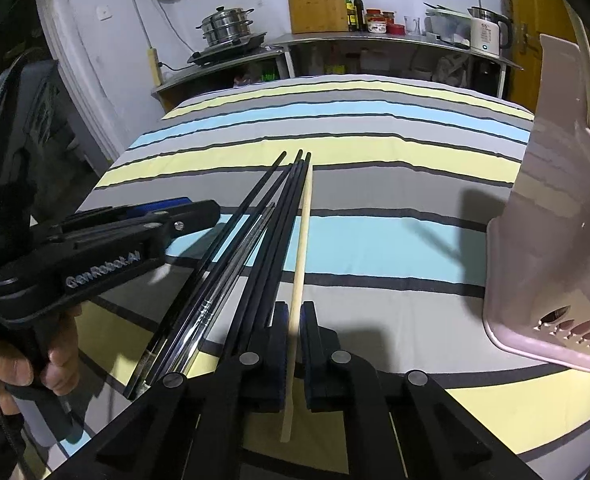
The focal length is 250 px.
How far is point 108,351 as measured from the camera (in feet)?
0.42

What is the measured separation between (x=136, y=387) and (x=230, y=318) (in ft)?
0.27

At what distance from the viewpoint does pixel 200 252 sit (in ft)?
0.55

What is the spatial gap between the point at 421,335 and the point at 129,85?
4.608 ft

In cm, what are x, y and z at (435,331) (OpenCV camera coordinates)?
(7.2, 4.6, 10.5)

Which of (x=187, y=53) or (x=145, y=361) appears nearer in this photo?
(x=145, y=361)

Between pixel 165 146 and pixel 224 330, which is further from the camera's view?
pixel 165 146

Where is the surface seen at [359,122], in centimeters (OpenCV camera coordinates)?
(7.0, -12.7, 23.9)

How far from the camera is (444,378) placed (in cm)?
8.9

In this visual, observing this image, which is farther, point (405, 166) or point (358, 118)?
point (358, 118)

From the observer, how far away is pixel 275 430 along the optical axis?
90 mm

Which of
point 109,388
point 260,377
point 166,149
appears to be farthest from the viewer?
point 166,149

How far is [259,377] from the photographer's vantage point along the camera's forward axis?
0.07 meters

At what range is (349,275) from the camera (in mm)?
135

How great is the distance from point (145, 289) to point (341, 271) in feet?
0.46

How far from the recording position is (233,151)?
24.5 cm

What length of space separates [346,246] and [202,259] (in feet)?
0.32

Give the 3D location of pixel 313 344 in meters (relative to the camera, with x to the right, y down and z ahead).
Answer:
(0.007, 0.037, 0.082)

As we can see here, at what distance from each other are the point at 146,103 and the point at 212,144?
3.779ft

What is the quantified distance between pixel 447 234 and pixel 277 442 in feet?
0.51

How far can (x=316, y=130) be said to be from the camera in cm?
24.1

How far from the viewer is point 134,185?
0.26m

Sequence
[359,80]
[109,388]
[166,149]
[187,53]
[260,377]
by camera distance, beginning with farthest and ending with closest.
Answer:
[187,53]
[359,80]
[166,149]
[109,388]
[260,377]
